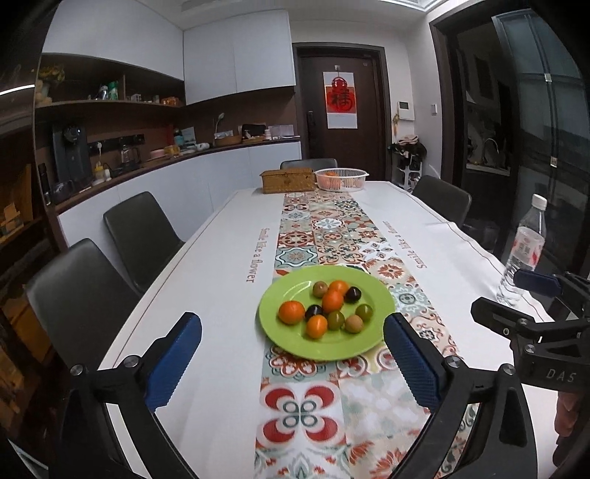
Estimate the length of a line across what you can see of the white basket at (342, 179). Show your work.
Physical size ≈ 23.2 cm
Opposite edges: (315, 178), (365, 180)
Apparent size = √((365 − 315)² + (180 − 178)²) = 50 px
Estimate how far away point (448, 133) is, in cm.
136.4
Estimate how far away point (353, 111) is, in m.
2.00
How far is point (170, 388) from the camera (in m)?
0.07
